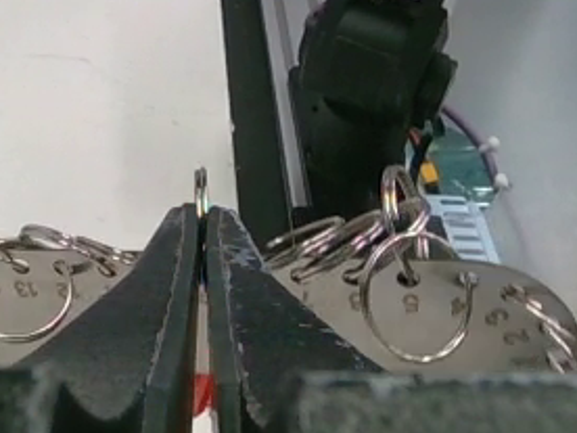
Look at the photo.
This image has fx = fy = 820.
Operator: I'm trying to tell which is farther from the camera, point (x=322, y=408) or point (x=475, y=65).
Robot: point (x=475, y=65)
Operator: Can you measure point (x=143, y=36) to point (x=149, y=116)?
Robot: 9.3 cm
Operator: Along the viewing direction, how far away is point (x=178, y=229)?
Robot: 13.2 cm
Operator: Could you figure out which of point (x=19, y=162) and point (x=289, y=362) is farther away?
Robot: point (x=19, y=162)
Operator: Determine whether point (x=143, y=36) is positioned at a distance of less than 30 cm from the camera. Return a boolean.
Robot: false
